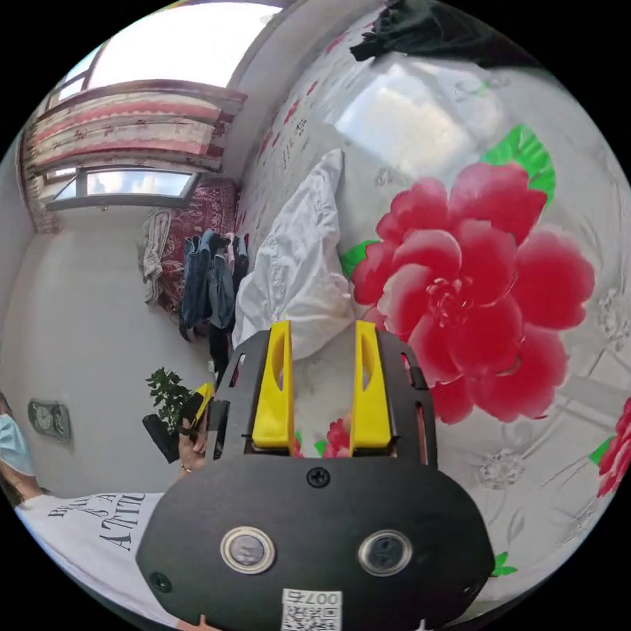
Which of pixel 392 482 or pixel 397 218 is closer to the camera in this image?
pixel 392 482

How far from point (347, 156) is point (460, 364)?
0.392 metres

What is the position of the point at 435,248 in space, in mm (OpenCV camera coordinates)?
(121, -68, 170)

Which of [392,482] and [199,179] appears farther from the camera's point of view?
[199,179]

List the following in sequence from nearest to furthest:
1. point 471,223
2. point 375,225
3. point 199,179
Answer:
1. point 471,223
2. point 375,225
3. point 199,179

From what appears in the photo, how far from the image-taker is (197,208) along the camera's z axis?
1.549m

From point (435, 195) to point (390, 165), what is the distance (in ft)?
0.331

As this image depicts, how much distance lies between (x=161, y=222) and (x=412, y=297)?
6.898 feet

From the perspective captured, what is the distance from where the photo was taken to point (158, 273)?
124.7 cm

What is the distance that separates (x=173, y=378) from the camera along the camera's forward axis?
42.61 inches

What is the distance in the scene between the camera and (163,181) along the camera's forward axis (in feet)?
4.995

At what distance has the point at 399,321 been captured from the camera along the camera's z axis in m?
0.203

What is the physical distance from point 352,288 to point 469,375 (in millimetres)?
185

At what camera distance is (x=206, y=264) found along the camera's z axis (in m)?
0.785

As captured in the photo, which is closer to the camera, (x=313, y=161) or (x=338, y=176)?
(x=338, y=176)

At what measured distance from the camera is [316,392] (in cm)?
32.7

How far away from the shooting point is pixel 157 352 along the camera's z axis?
1.514 meters

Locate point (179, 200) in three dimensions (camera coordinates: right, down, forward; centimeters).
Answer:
(-129.8, -113.4, 142.4)

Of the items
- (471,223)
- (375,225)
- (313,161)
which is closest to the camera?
(471,223)

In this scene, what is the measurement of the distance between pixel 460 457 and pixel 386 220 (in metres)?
0.273

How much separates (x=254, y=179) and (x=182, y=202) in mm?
906

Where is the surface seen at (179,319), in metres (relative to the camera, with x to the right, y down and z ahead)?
(-1.328, 0.022, 1.628)

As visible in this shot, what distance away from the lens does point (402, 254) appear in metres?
0.205
